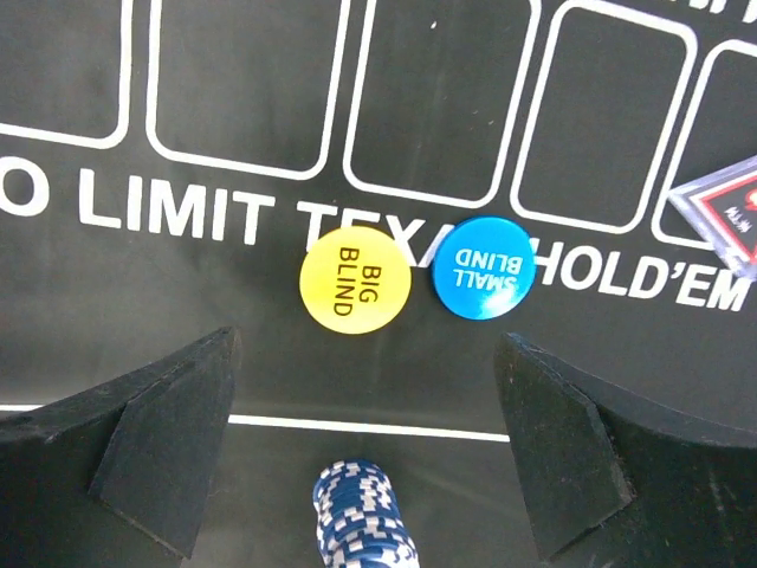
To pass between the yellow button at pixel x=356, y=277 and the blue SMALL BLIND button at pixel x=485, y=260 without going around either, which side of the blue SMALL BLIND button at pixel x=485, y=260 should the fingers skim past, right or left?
left
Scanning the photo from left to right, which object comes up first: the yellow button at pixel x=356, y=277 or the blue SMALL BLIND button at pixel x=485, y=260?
the yellow button
